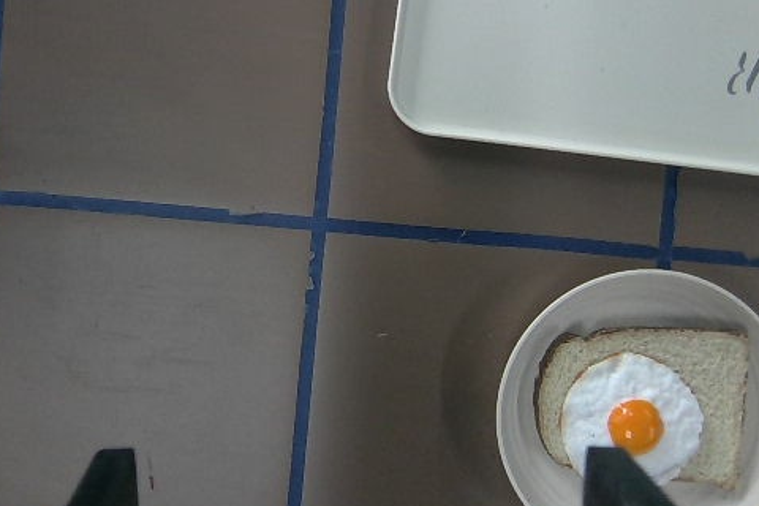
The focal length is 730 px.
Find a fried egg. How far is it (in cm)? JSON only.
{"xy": [631, 402], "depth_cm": 48.2}
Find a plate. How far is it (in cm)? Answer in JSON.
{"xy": [642, 296], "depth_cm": 49.7}
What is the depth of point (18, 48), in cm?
52.0
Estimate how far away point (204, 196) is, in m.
0.52
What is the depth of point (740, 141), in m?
0.50
